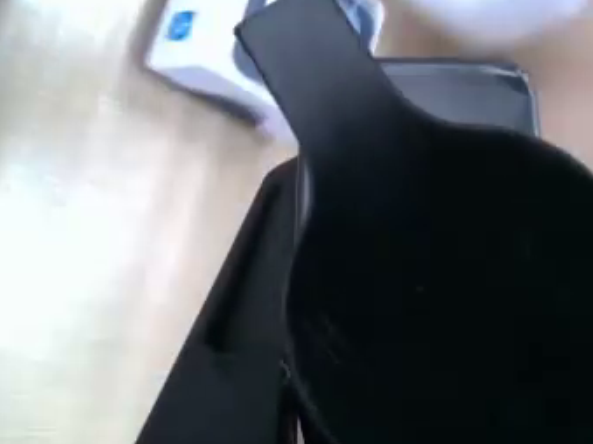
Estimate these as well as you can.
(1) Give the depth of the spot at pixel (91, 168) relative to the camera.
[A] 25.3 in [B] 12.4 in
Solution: [B] 12.4 in
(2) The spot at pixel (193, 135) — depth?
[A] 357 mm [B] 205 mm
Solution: [A] 357 mm
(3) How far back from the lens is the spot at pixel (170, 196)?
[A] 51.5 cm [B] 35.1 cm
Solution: [B] 35.1 cm
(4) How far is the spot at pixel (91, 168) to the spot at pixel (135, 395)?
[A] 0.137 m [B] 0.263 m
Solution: [A] 0.137 m
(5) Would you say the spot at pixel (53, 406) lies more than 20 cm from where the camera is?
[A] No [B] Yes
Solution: [B] Yes
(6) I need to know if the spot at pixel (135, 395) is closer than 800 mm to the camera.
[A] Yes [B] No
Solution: [A] Yes
